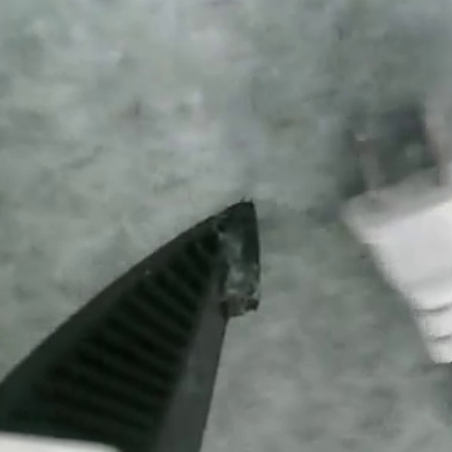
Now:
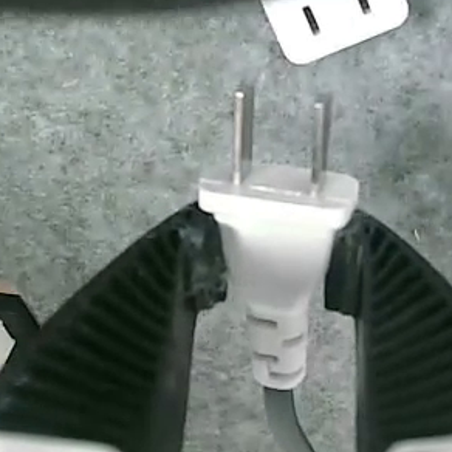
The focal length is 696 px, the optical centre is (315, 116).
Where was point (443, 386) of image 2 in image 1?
on the gripper
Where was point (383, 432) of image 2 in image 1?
on the gripper
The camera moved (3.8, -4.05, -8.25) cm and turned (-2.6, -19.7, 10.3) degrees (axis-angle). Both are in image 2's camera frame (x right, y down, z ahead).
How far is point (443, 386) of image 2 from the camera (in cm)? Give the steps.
Match in image 1: it moves with the camera, so can't triangulate
Estimated depth ≈ 8.9 cm
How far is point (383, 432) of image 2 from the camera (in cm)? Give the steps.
Match in image 1: it moves with the camera, so can't triangulate
Estimated depth ≈ 8.3 cm
